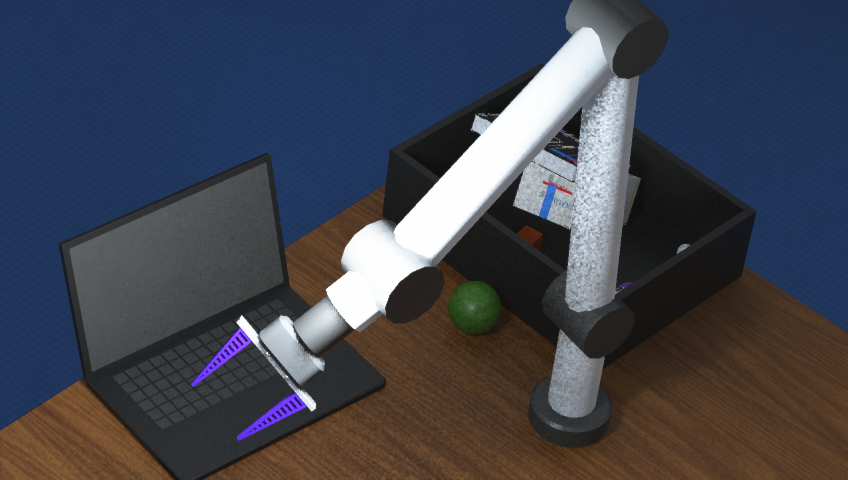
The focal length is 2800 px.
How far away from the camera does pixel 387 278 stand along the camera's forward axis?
305.2 cm

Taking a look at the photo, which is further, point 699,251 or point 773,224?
point 773,224

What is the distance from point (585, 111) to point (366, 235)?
31.4 cm

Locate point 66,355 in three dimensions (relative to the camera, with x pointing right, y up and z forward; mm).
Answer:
(-598, -193, 4675)

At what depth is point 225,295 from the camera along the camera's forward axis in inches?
143.66

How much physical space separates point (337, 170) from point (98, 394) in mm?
1604

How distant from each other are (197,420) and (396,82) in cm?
186.6

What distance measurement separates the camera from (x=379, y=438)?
11.613ft

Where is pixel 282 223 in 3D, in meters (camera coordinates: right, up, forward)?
(-0.251, 0.029, 4.968)

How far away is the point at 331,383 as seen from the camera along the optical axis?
3587 mm

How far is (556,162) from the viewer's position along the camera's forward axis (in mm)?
3712

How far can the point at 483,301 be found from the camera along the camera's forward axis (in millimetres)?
3651

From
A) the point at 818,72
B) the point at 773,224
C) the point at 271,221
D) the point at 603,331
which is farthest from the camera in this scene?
the point at 818,72

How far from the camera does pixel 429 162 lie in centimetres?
384.3

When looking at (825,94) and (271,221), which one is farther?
(825,94)

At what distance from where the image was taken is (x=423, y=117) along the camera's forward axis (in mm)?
5223

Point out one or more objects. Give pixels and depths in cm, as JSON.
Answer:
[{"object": "ball", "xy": [474, 307], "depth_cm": 364.8}]

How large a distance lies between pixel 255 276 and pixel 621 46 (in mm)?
773
